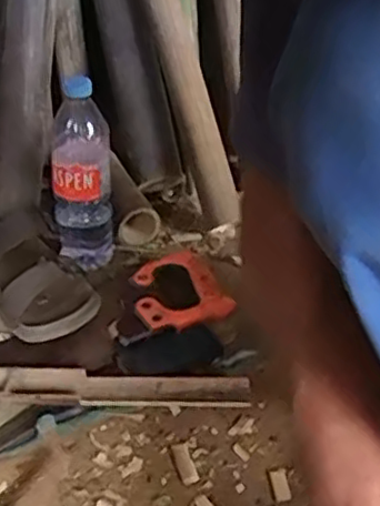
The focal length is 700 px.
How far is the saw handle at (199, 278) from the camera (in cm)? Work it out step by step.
Edge pixels: (134, 308), (220, 284)
Physical size ≈ 10.4 cm
Size in pixels = √((220 − 134)² + (308 − 284)²) = 89 px
Depth = focal length × physical size / size in pixels = 700 × 10.4 / 89 = 81.8 cm
